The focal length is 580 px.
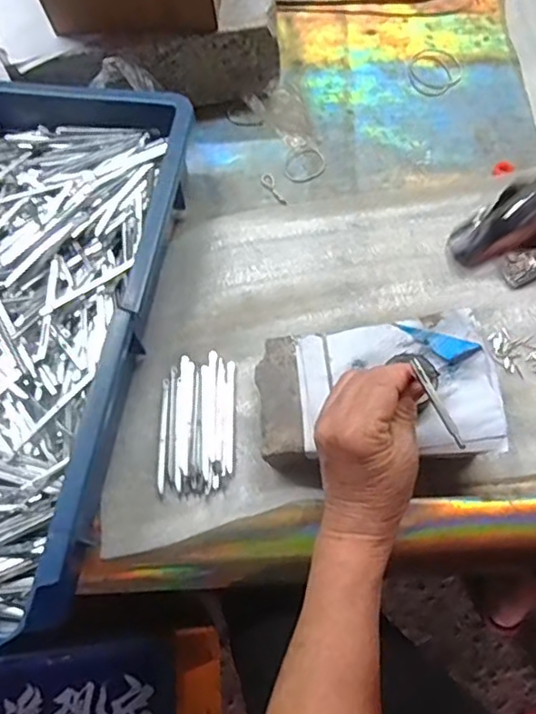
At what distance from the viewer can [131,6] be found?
491mm

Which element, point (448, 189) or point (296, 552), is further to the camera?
point (448, 189)

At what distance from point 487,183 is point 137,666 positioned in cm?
59.7

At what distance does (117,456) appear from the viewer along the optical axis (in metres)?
0.45

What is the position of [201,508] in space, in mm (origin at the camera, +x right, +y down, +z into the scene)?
(-47, 108, 422)

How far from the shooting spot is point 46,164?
0.51 m

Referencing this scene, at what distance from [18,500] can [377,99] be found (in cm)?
47.8

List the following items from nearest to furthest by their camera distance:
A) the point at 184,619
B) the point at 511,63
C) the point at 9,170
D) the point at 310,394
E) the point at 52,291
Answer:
the point at 310,394 → the point at 52,291 → the point at 9,170 → the point at 511,63 → the point at 184,619

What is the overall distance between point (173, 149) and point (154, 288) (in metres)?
0.11

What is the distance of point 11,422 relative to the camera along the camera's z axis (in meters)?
0.44

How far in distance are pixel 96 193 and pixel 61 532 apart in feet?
0.91

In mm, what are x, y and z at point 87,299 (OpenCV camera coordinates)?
(-139, -45, 461)

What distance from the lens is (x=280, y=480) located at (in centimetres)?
42.4

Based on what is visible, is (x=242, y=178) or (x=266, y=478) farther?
(x=242, y=178)

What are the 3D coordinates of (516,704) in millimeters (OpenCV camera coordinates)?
(342, 477, 786)

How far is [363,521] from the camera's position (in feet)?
1.11

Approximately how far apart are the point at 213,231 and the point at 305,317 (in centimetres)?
11.2

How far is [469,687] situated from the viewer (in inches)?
31.67

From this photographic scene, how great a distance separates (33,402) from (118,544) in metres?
0.12

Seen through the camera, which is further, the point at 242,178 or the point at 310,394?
the point at 242,178

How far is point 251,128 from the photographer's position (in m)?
0.56

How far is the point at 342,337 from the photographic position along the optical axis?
16.75 inches

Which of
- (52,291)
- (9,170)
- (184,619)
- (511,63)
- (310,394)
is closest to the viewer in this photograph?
(310,394)
